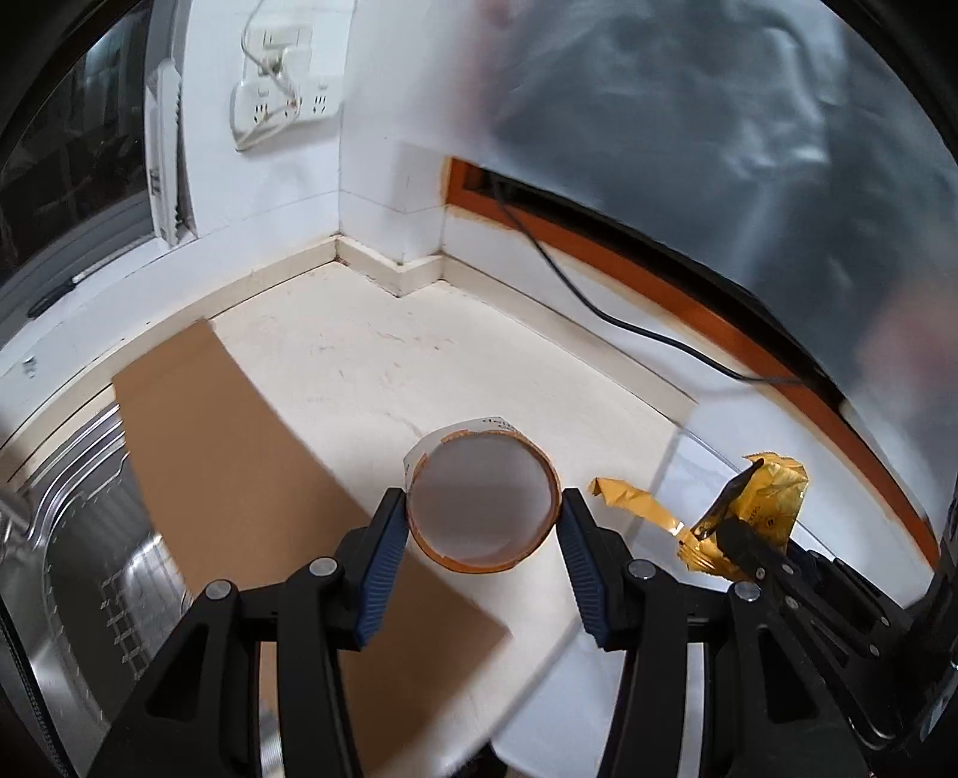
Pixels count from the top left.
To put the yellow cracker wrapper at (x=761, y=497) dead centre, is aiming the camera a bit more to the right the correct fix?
yes
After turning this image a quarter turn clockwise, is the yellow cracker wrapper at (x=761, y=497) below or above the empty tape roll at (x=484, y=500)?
below
